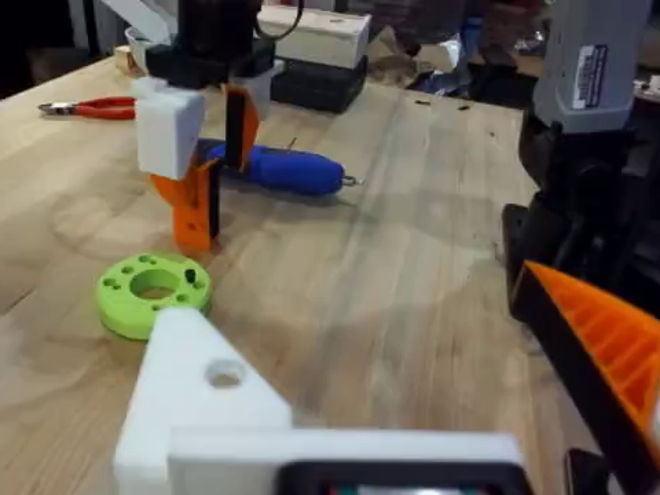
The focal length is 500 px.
Prompt: Can you tell how far point (502, 249) is from the camera?
Response: 53.5 centimetres

Prompt: From the camera, how far is point (263, 62)?
Response: 38.8 centimetres

Prompt: Estimate the distance from the camera to point (315, 162).
Response: 54.7 centimetres

Prompt: What's nearer the camera in this picture, point (246, 377) or point (296, 297)?
Response: point (246, 377)

Prompt: Depth to point (80, 84), please.
Response: 78.0 centimetres

Prompt: Depth to point (275, 431), please.
Response: 10.3 centimetres

